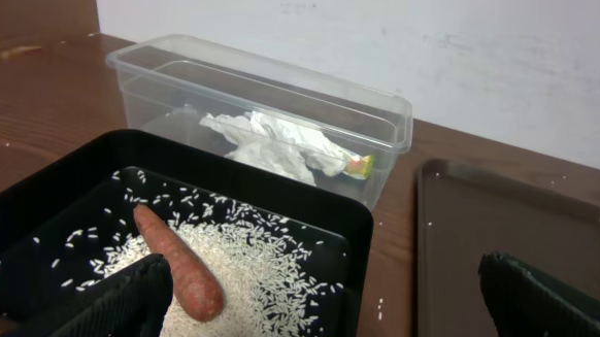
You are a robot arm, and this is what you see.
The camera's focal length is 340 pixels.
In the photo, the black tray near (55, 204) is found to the left of the gripper.
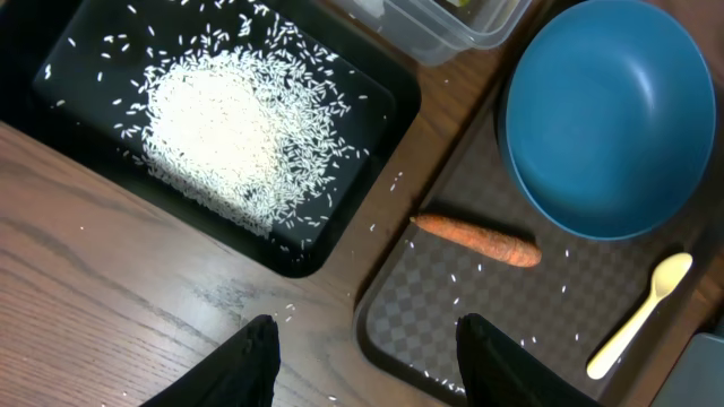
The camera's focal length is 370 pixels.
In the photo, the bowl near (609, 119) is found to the right of the gripper.
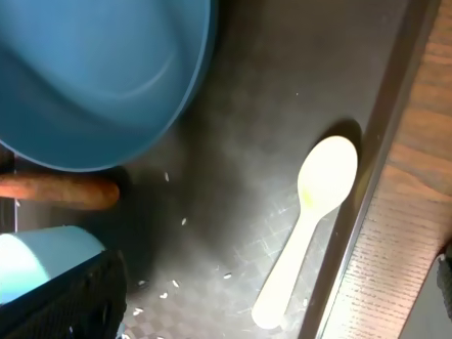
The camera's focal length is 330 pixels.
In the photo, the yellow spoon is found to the right of the gripper.
